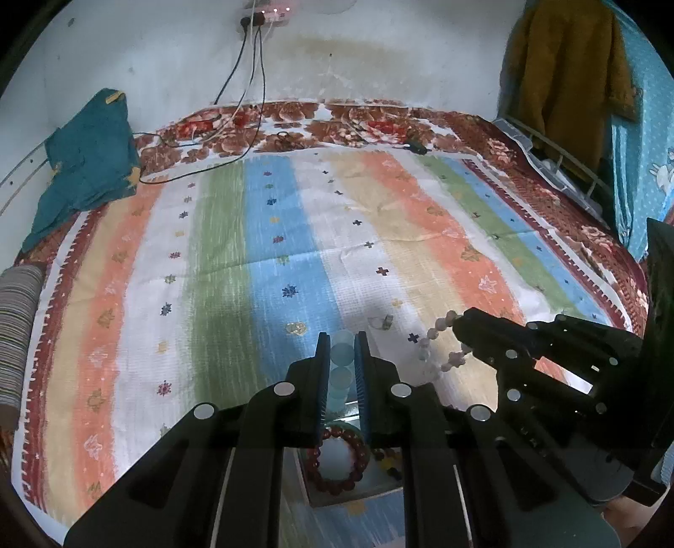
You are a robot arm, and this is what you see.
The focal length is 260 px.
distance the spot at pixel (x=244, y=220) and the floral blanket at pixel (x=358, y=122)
0.59 metres
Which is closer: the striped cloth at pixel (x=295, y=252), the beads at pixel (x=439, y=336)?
the beads
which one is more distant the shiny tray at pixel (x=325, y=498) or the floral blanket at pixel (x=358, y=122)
the floral blanket
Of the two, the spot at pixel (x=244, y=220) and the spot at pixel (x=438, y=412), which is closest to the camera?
the spot at pixel (x=438, y=412)
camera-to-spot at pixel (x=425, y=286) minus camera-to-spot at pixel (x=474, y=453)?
0.33 metres
